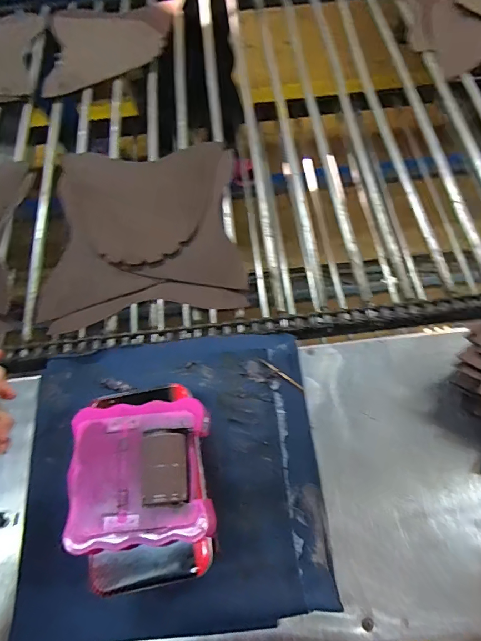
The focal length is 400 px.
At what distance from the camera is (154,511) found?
301mm

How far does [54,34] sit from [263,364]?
85.2 cm

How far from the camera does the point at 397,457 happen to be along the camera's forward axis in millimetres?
445

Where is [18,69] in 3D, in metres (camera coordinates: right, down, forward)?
(-0.489, -0.552, 0.877)

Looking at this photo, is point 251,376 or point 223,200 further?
point 223,200

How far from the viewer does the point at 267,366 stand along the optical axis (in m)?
0.478

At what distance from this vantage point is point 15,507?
42.8 cm

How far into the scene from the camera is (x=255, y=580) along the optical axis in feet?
1.254

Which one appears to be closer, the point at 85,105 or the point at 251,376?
the point at 251,376

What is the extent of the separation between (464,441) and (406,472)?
73 millimetres

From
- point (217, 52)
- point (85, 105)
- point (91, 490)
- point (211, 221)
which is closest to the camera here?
point (91, 490)

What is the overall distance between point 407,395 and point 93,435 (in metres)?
0.344

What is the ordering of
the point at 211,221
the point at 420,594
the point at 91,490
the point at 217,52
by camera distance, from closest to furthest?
1. the point at 91,490
2. the point at 420,594
3. the point at 211,221
4. the point at 217,52

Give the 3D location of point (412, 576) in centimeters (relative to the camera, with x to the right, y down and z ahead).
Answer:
(16.8, 25.1, 39.1)

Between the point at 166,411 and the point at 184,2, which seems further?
the point at 184,2

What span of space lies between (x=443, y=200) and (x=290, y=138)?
0.274 m

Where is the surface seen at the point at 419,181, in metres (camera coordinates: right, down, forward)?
(0.280, -0.218, 0.625)

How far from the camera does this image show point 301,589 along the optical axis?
371 millimetres

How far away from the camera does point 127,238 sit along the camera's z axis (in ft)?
1.895

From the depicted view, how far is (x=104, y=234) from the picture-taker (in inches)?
22.73

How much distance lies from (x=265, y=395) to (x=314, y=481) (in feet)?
0.347

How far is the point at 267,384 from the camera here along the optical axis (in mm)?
470

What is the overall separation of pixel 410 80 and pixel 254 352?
0.601 m
